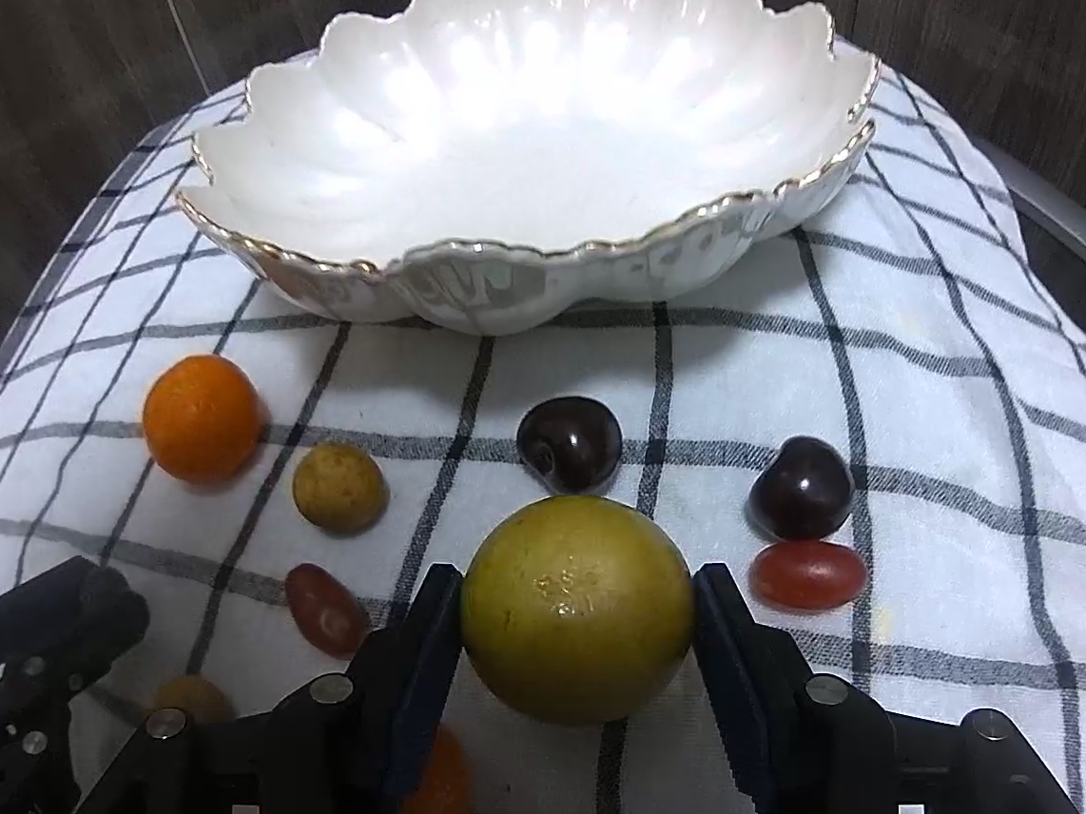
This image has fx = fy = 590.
### quick q: the yellow-green fruit near (576, 594) or the glossy dark red oblong fruit near (793, 572), which is smaller in real life?
(1) the yellow-green fruit (2) the glossy dark red oblong fruit
(2)

### Is the yellow-green fruit near (576, 594) farther from or closer to the camera than the bowl near (475, 161)? State which.
(1) farther (2) closer
(2)

### With respect to the camera, is the yellow-green fruit near (576, 594) moved farther or closer when it's brought to the checked cloth near (899, 328)?
(1) farther (2) closer
(1)

### Which way along the image's horizontal axis does the bowl near (475, 161) need to go to meet the glossy dark red oblong fruit near (793, 572)? Select left or right.
(1) right (2) left
(1)

### On screen, must the glossy dark red oblong fruit near (793, 572) move down or up to reach the bowl near (475, 161)?
(1) down (2) up
(2)

### what sideways direction should the checked cloth near (899, 328) move in to be centred in the image horizontally?
(1) right (2) left
(2)

### With the yellow-green fruit near (576, 594) as the goal, is the required motion of the checked cloth near (899, 328) to the left or to the right in the image?
(1) left (2) right
(1)

